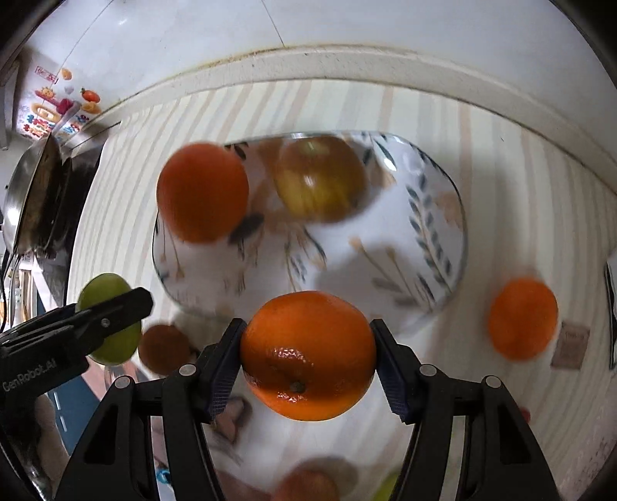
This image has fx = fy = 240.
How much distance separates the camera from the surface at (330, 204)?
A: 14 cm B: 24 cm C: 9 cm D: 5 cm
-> A
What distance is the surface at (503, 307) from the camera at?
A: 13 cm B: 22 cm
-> A
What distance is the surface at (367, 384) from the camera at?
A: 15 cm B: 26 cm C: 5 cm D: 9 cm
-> D
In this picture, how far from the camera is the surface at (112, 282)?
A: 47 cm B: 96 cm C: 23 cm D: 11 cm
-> D
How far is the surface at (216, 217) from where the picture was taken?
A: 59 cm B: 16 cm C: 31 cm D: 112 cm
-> B
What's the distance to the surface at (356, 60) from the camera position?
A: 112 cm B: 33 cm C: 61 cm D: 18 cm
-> D
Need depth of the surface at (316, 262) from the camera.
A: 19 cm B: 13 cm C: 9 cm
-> A
